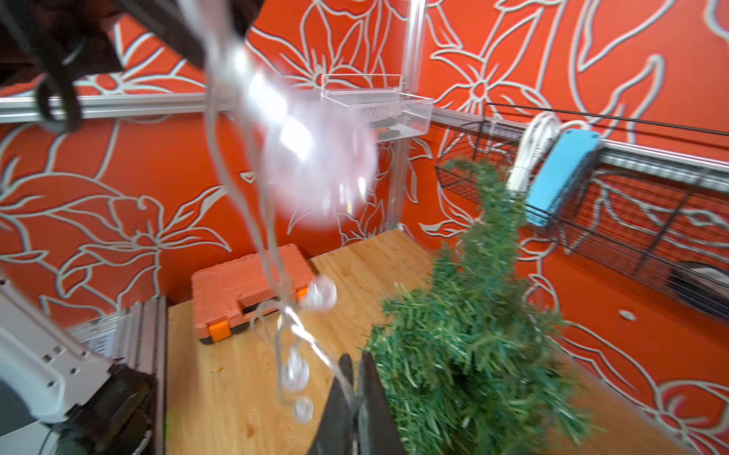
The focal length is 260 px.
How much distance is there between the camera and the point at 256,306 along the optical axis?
1.972 feet

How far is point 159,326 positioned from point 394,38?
886 mm

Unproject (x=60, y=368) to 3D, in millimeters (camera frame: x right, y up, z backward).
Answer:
(-316, -146, -272)

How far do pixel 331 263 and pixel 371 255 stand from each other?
133 mm

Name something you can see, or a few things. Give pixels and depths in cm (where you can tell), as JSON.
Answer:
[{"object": "orange tool case", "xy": [243, 291], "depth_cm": 59.2}, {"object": "black wire basket", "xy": [631, 243]}]

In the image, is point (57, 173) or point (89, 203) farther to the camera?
point (89, 203)

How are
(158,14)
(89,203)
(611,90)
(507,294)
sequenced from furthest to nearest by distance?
(89,203), (611,90), (507,294), (158,14)

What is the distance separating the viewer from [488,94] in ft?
1.934

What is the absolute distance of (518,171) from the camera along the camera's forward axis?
1.498ft

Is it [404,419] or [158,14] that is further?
[404,419]

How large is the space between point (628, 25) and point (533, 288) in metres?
0.475

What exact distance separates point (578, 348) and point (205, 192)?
2.932 ft

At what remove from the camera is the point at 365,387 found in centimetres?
7.5

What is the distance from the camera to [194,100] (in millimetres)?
503

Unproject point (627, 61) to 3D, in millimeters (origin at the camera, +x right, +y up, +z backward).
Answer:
(424, 232, -397)

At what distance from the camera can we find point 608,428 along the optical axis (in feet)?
1.426

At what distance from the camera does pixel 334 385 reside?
0.077m

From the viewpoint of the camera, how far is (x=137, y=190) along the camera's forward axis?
1.748 feet
